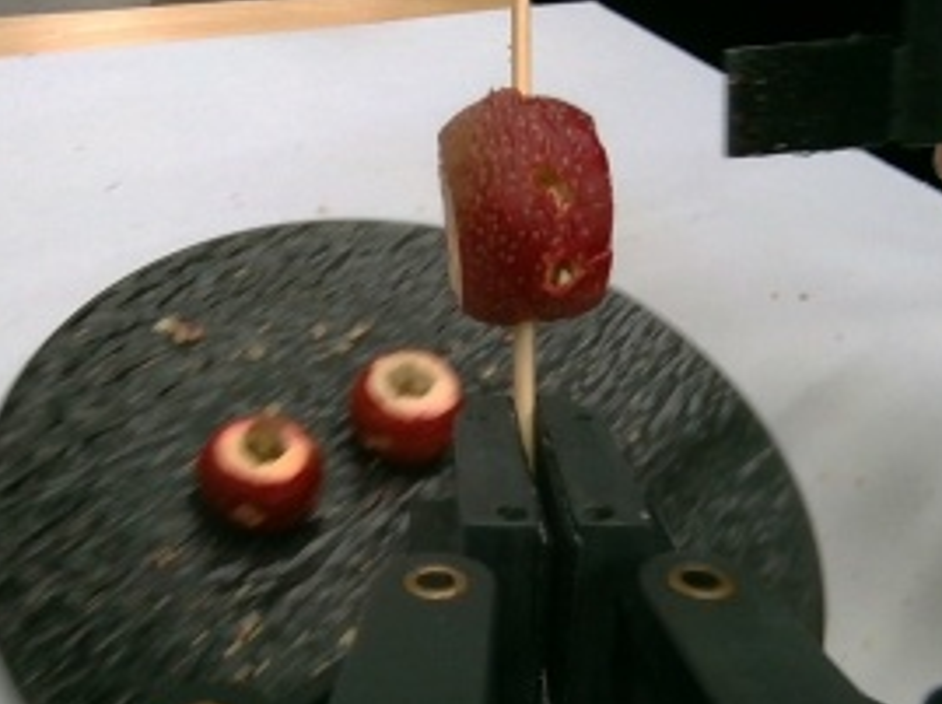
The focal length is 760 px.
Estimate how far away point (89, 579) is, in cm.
15.9
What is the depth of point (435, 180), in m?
0.338
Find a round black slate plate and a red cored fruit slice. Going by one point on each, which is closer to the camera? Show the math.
Round black slate plate: pixel (141, 600), depth ≈ 16.1 cm
Red cored fruit slice: pixel (523, 162), depth ≈ 8.5 cm
Compare the depths: 8.5 < 16.1
Closer: red cored fruit slice
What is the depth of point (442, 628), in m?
0.065
